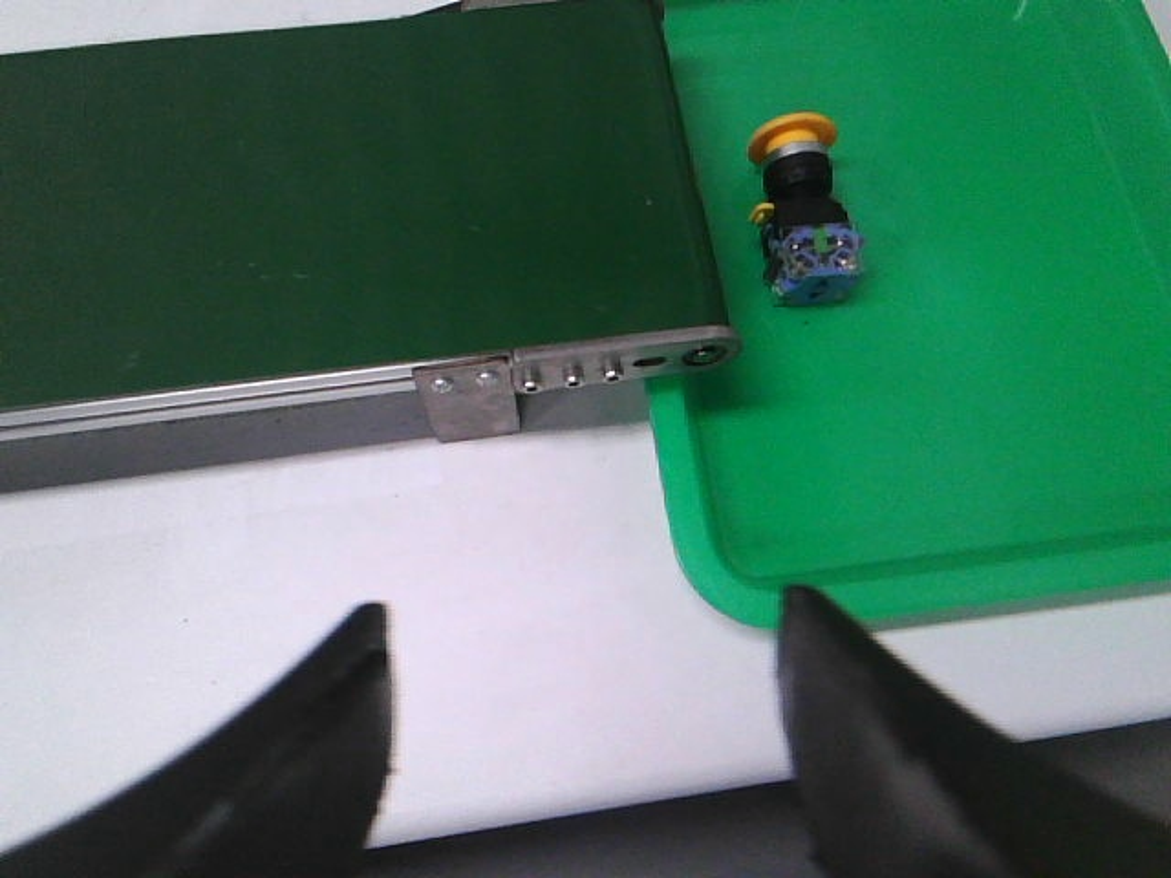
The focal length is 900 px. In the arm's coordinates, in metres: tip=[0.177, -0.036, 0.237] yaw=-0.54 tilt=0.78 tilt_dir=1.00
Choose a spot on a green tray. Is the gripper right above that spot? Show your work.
Green tray: pixel (941, 443)
Going straight down, the gripper lands at: (586, 764)
Gap right in the image ≈ 0.147 m
Gap up in the image ≈ 0.119 m
Image right, in the arm's axes = (cos(yaw), sin(yaw)) = (cos(-0.54), sin(-0.54)) = (0.858, -0.514)
Image up, in the arm's axes = (-sin(yaw), cos(yaw)) = (0.514, 0.858)
Move = gap right · image right + gap up · image up = 0.147 · (0.858, -0.514) + 0.119 · (0.514, 0.858) = (0.187, 0.027) m
Target = tip + move = (0.177, -0.036) + (0.187, 0.027) = (0.364, -0.009) m
Length of the move = √(0.187² + 0.027²) = 0.189 m
Lined up (within 0.02 m)? 0.189 ≥ 0.02, so no
